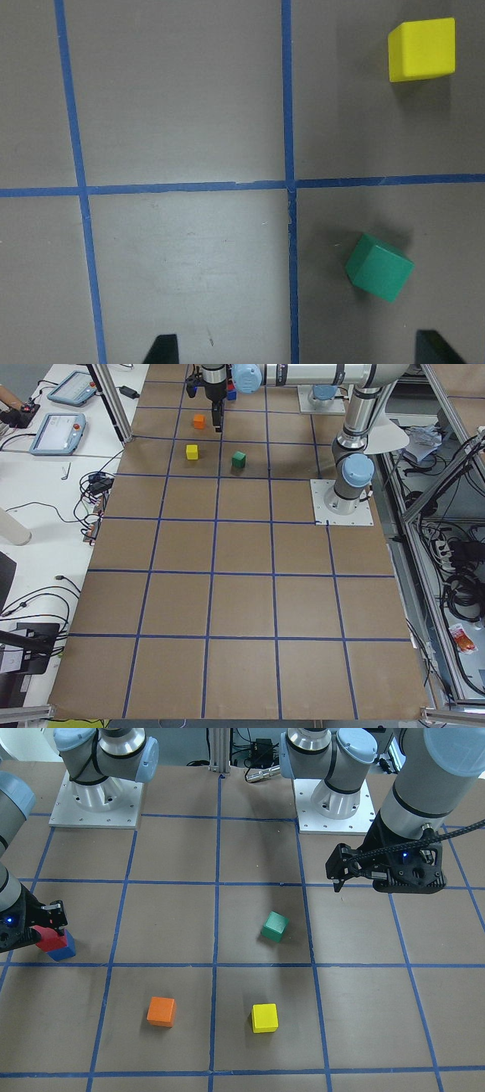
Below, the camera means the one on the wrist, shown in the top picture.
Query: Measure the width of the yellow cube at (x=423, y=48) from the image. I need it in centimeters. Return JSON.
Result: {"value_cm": 6.3}
